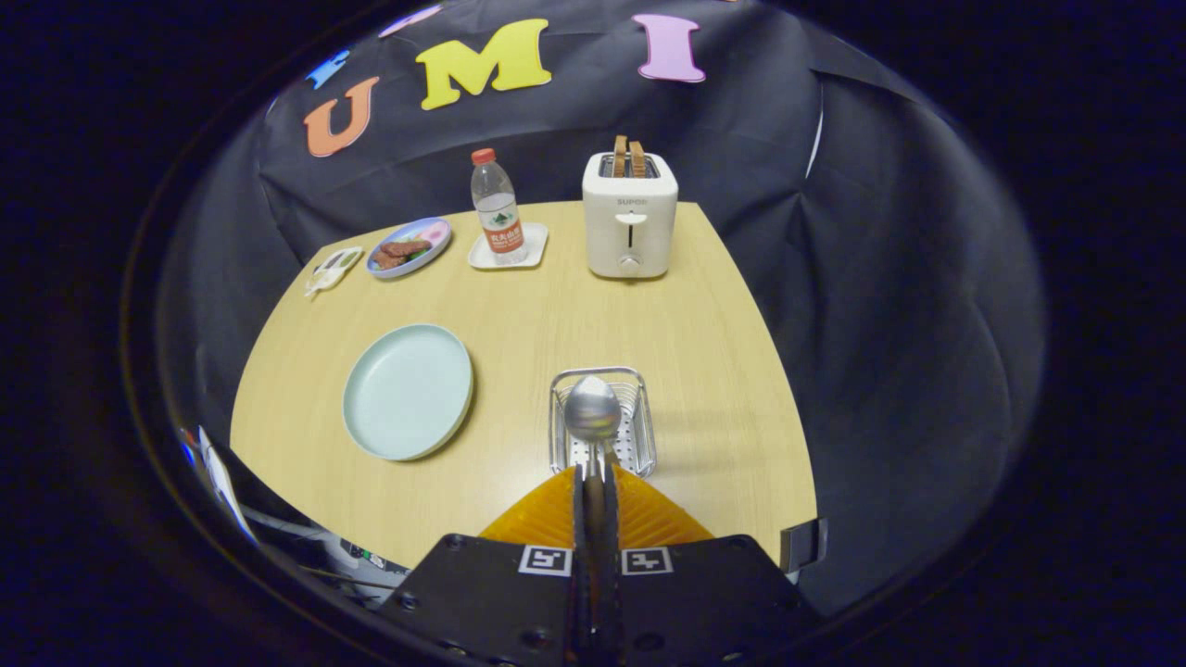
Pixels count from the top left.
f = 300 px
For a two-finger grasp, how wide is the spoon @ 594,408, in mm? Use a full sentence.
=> A gripper closing on the spoon @ 594,408 needs an opening of about 37mm.
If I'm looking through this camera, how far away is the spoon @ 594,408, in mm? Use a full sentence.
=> Looking through the camera, the spoon @ 594,408 is about 174mm away.
